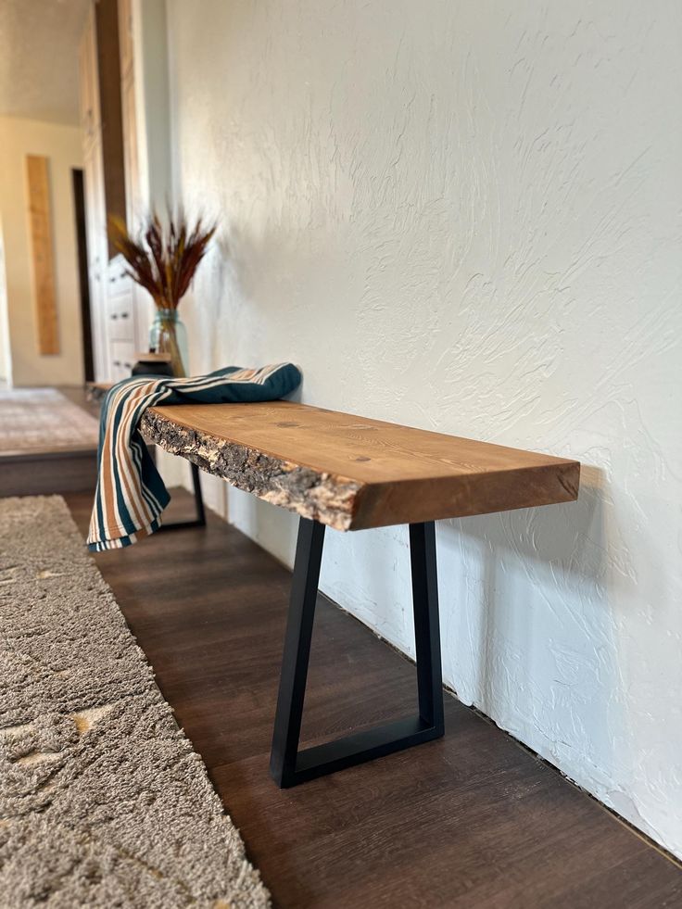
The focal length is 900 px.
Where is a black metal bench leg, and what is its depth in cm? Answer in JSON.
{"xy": [299, 657], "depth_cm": 134.1}
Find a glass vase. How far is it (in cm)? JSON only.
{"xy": [170, 339], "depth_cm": 239.6}
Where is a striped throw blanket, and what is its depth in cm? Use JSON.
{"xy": [131, 456], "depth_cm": 174.8}
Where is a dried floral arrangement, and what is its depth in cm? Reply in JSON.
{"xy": [164, 268], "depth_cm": 235.5}
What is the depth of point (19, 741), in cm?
140.7
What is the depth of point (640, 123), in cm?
124.4
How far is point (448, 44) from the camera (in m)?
1.495
